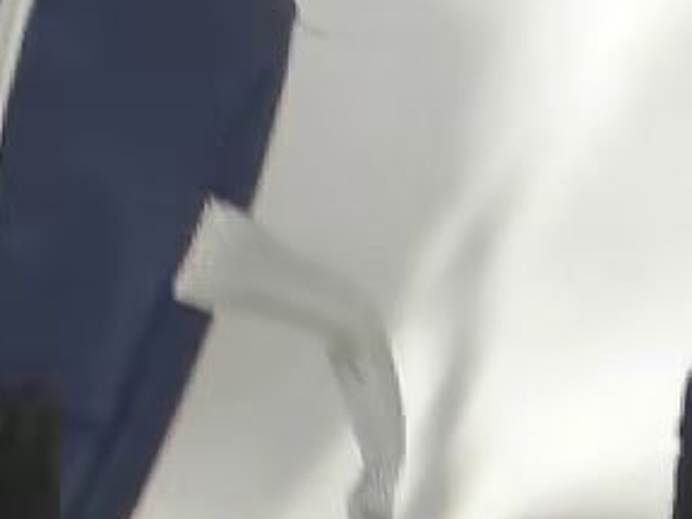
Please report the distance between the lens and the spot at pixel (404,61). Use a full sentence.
In camera coordinates, the spot at pixel (404,61) has a depth of 344 mm.
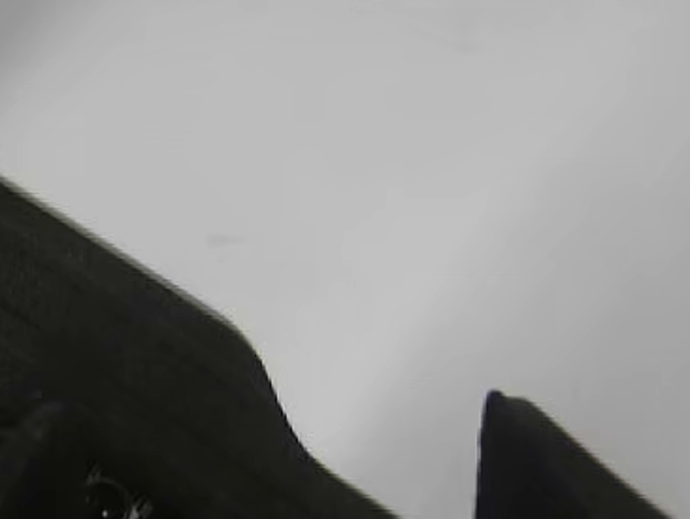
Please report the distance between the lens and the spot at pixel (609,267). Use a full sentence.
In camera coordinates, the spot at pixel (609,267) has a depth of 323 mm.
